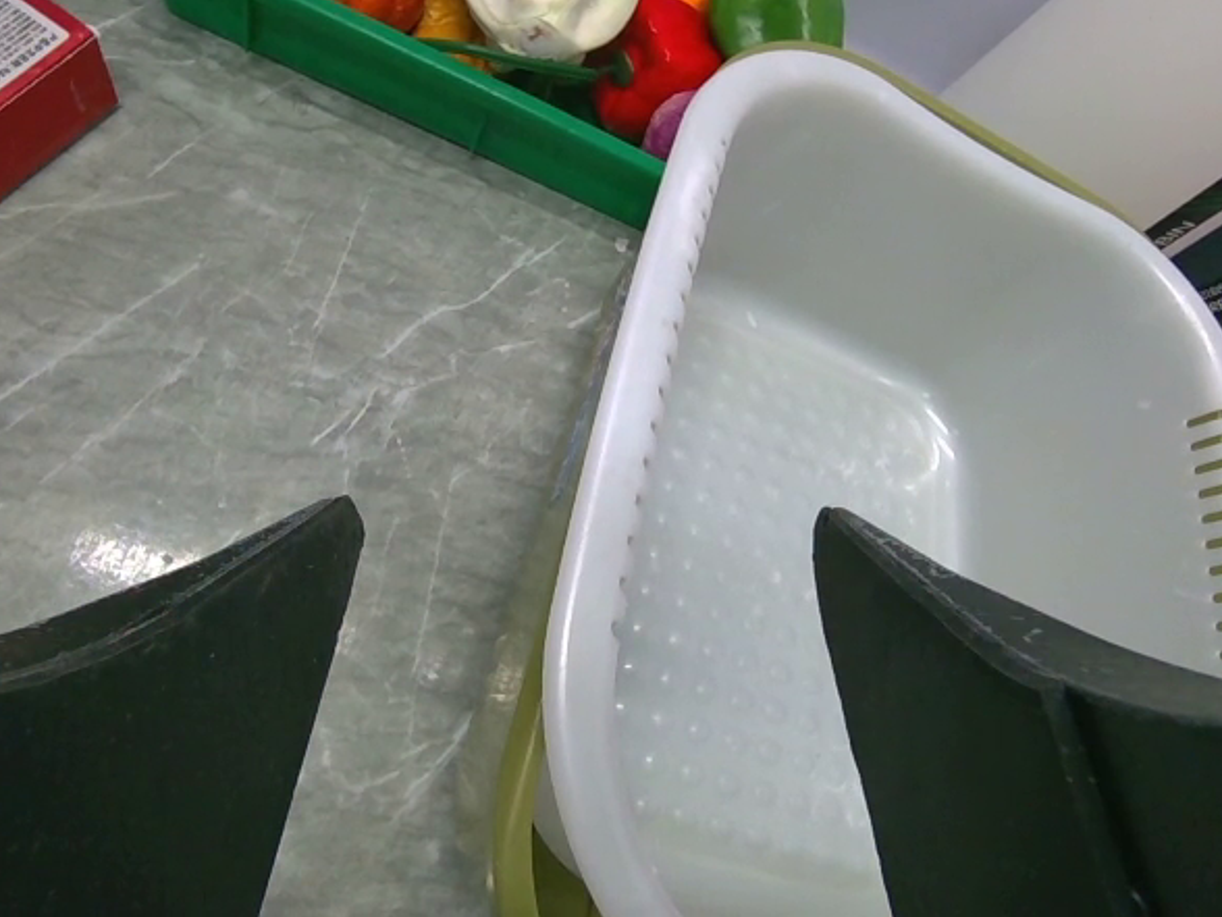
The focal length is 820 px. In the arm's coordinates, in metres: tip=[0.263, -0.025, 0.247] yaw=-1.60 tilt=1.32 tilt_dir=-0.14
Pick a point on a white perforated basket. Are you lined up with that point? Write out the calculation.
White perforated basket: at (878, 325)
Going straight down, the gripper lands at: (383, 670)
Error right in the image ≈ 0.230 m
Error up in the image ≈ 0.187 m
Image right, in the arm's axes = (cos(yaw), sin(yaw)) = (cos(-1.60), sin(-1.60)) = (-0.029, -1.000)
Image up, in the arm's axes = (-sin(yaw), cos(yaw)) = (1.000, -0.029)
Move = error right × image right + error up × image up = 0.230 × (-0.029, -1.000) + 0.187 × (1.000, -0.029) = (0.180, -0.235) m
Goal = tip + move = (0.263, -0.025) + (0.180, -0.235) = (0.443, -0.260) m
Length of the move = √(0.180² + (-0.235)²) = 0.296 m
Lined up (within 0.02 m)? 0.296 ≥ 0.02, so no
